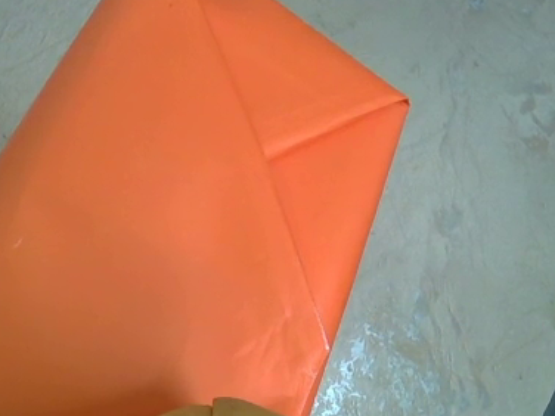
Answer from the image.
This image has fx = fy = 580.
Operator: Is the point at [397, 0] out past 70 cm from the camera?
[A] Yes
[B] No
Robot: [B]
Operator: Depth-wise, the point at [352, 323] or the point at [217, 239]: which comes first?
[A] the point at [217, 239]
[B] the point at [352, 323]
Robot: [A]
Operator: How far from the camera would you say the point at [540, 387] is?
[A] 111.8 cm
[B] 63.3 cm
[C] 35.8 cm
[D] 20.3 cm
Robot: [C]
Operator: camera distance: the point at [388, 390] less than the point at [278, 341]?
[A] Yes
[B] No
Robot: [B]
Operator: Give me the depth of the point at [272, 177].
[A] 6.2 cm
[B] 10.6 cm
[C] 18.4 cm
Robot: [B]
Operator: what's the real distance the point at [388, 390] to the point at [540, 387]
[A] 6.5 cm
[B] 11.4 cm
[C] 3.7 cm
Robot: [B]
